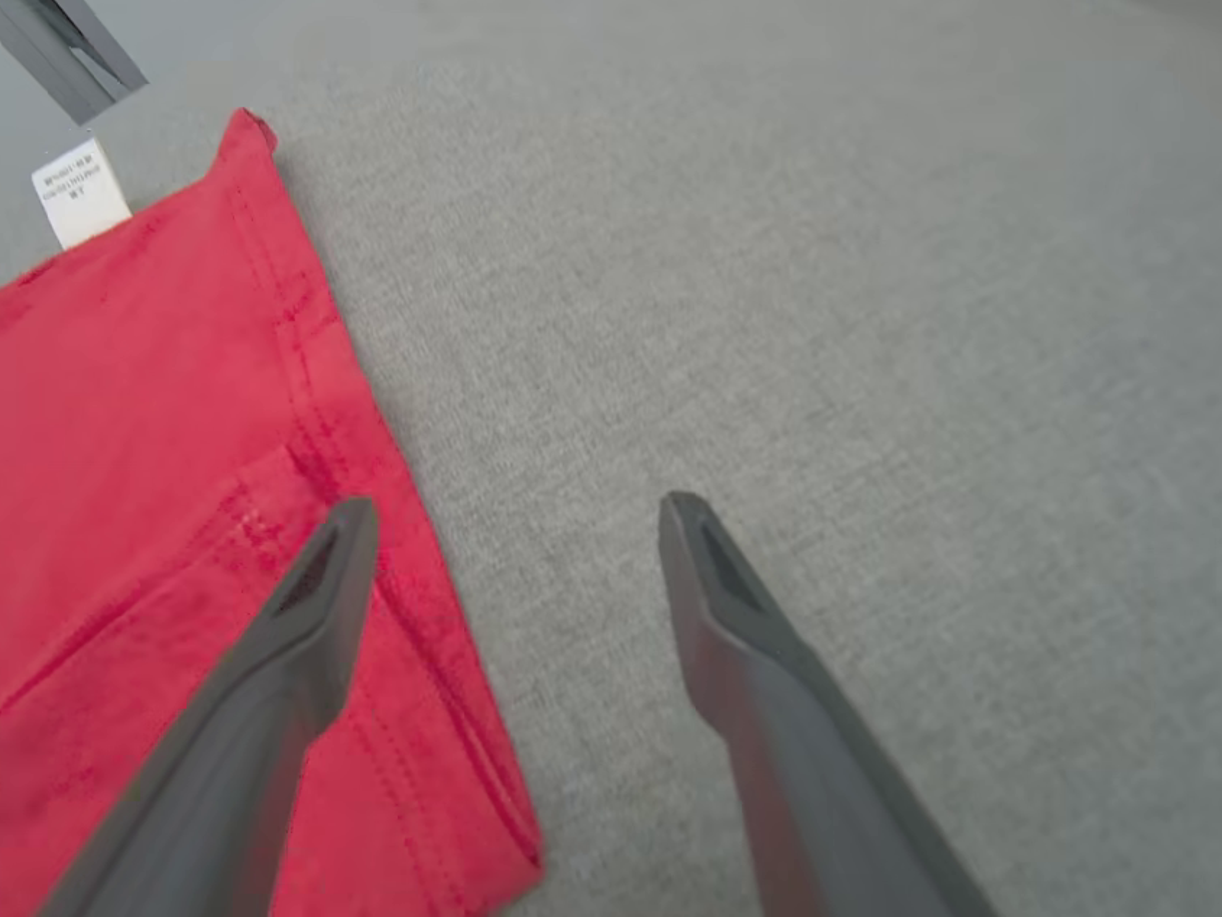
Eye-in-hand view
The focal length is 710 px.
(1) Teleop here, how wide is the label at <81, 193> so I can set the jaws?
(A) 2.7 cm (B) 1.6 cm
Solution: A
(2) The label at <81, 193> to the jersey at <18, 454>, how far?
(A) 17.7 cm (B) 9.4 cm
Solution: B
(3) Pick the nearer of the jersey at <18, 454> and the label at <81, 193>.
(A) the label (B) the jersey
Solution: B
